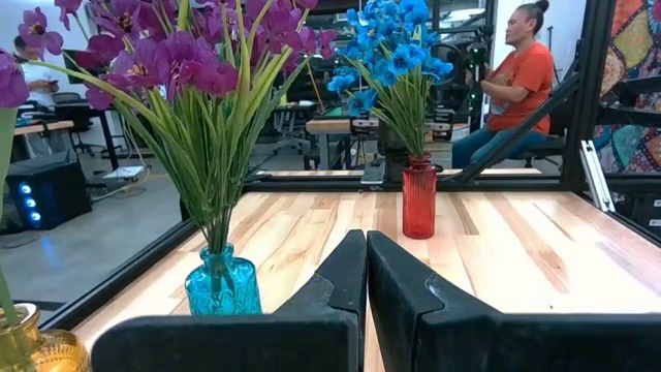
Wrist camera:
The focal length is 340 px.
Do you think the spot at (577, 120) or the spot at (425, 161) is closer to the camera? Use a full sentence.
In the depth comparison of the spot at (577, 120) and the spot at (425, 161), the closer one is the spot at (425, 161).

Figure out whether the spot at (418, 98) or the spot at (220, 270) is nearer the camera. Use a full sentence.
Comparing how far the spot at (220, 270) and the spot at (418, 98) are from the camera, the nearer is the spot at (220, 270).

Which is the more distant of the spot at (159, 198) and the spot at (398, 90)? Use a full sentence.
Between the spot at (159, 198) and the spot at (398, 90), the greater distance from the camera belongs to the spot at (159, 198).

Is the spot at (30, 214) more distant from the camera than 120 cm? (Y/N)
Y.

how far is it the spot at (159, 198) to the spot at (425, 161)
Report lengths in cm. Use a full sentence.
A straight line from the spot at (159, 198) to the spot at (425, 161) would be 344.1 cm long.

